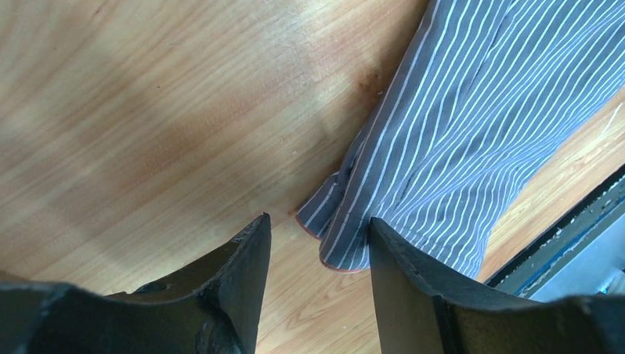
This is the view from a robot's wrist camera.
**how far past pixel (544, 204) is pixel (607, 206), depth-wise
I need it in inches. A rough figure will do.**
About 5 in.

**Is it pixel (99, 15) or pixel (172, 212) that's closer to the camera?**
Pixel (99, 15).

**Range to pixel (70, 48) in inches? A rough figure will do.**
Its depth is about 4 in.

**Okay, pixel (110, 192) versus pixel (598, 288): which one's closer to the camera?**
Pixel (110, 192), by the look of it.

